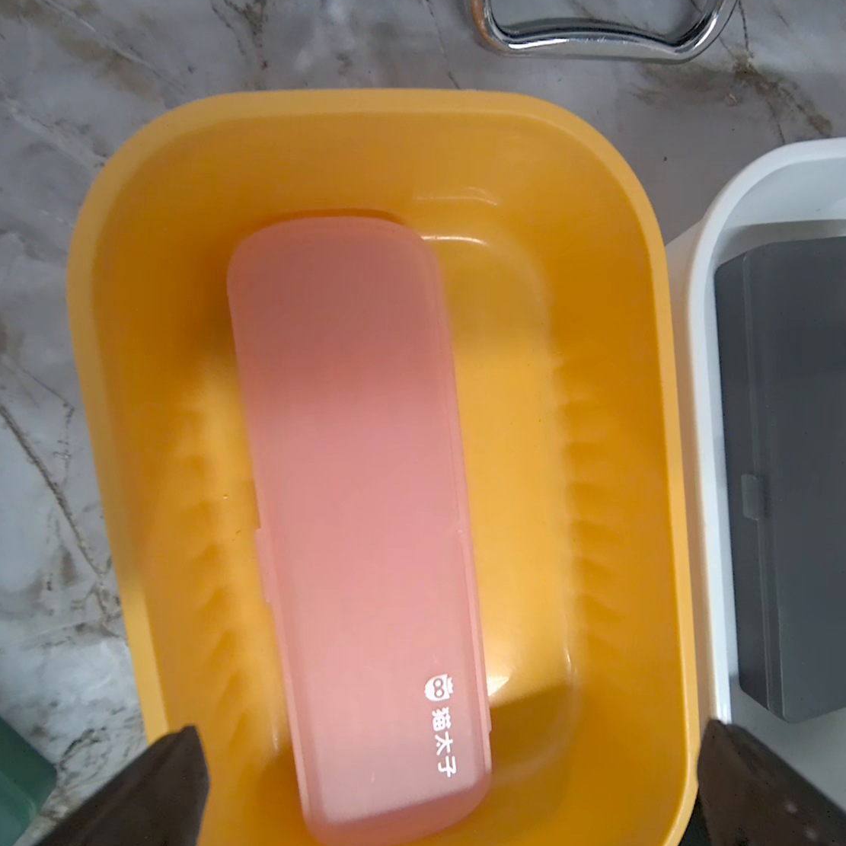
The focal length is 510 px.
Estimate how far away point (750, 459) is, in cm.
21.9
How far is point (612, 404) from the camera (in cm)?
18.3
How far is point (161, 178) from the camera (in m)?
0.132
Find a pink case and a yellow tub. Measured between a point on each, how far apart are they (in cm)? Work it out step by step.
Pink case: pixel (341, 333), depth ≈ 17.6 cm
Yellow tub: pixel (493, 171), depth ≈ 16.1 cm
Difference in the image plane ≈ 6.8 cm
Depth difference = 17.6 - 16.1 = 1.5 cm
Total distance = √(difference in the image plane² + depth difference²) = √(6.8² + 1.5²) = 7.0 cm
